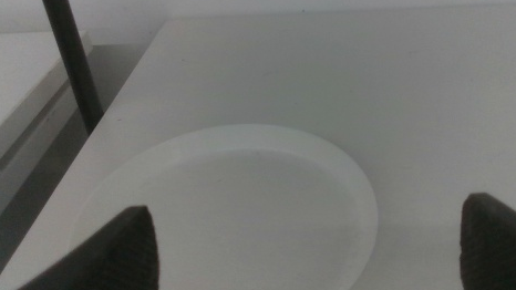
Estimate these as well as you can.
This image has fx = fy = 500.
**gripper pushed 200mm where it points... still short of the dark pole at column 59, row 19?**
Yes.

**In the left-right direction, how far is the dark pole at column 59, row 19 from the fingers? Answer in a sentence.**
To be in line with the dark pole at column 59, row 19, the fingertips should slide 193mm left.

